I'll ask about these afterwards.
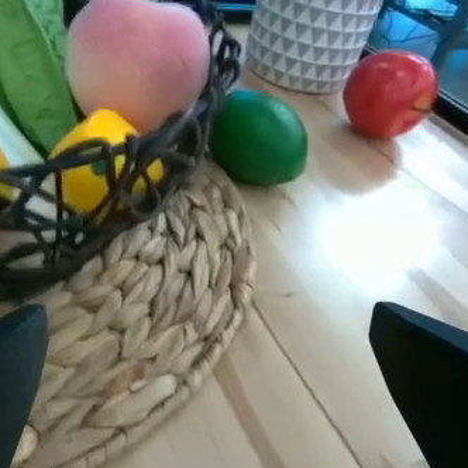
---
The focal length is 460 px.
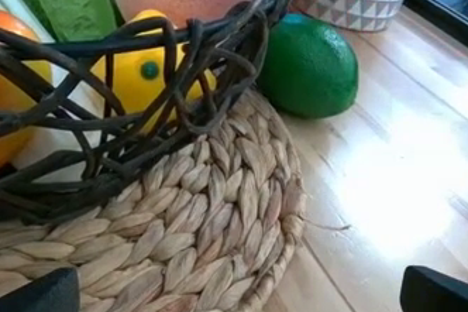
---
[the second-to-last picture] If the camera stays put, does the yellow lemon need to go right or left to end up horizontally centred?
Right
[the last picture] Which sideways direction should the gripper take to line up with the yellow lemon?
Left
